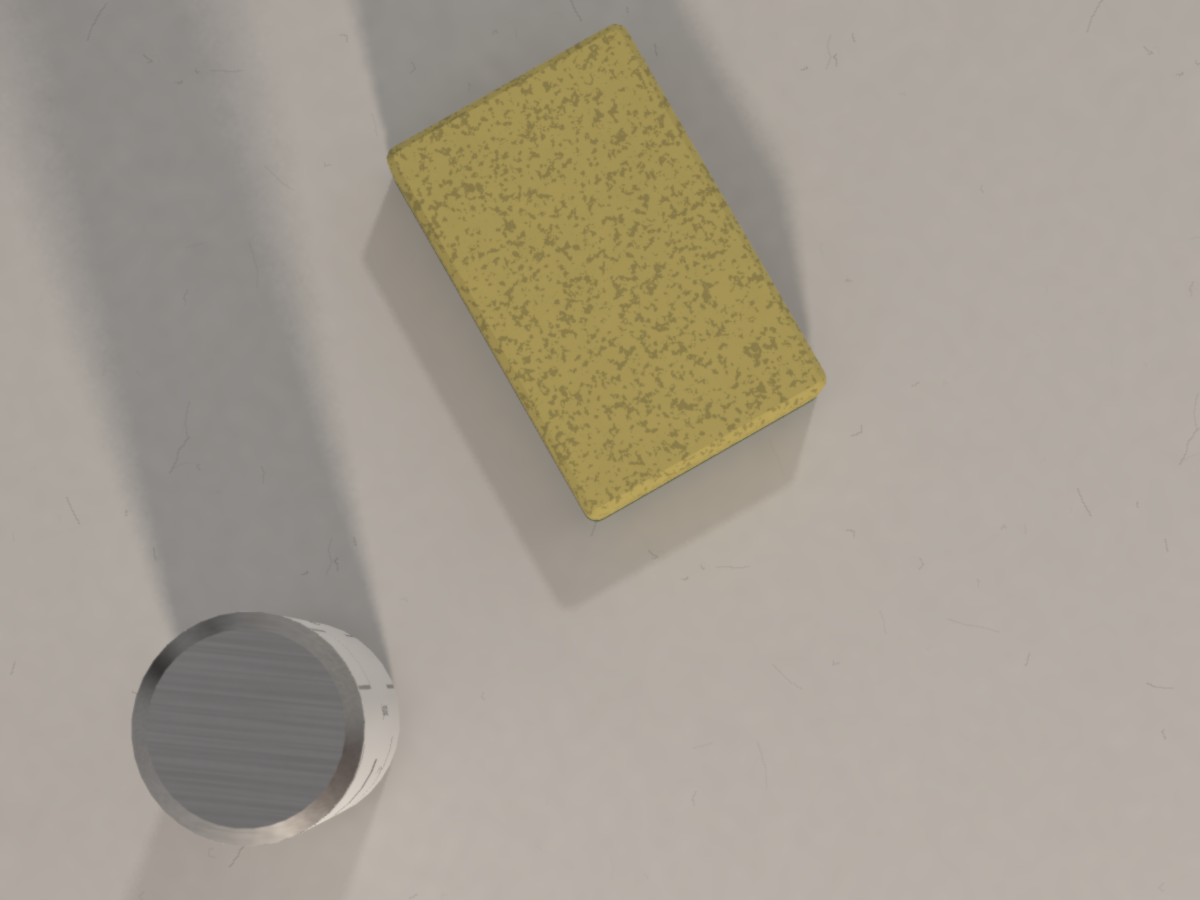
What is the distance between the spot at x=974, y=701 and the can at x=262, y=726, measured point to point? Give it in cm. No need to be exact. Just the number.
22

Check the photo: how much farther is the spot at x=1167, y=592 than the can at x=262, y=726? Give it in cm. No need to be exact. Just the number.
14

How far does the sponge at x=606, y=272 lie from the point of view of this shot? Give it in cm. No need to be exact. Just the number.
82

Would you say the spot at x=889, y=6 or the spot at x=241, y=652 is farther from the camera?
spot at x=889, y=6

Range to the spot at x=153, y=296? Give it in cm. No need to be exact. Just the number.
85

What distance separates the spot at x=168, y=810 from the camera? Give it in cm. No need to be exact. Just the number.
71

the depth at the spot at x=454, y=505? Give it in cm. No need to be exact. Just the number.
84

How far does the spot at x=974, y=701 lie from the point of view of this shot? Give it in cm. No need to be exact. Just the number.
84

